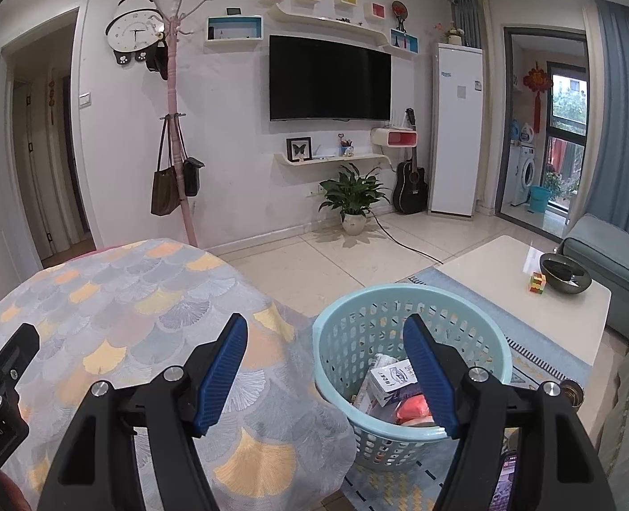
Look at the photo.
How far are the spot at [345, 148] and the spot at [513, 165] from each other? (in mm)

2188mm

Locate a potted plant and estimate the distance from the camera (mm). Write None for anything that's not in the picture.

[354, 198], 1956mm

